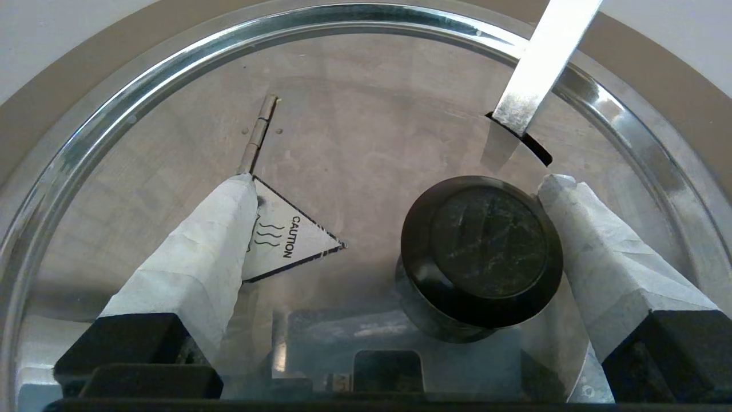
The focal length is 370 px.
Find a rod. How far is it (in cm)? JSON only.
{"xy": [537, 69], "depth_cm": 13.4}
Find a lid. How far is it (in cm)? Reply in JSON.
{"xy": [366, 125], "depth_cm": 15.0}
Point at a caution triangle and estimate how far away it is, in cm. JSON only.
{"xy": [291, 243], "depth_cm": 12.6}
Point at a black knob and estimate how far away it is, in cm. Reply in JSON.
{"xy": [484, 254], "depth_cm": 9.6}
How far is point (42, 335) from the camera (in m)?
0.11
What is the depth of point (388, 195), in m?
0.14
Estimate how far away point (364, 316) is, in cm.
9.5
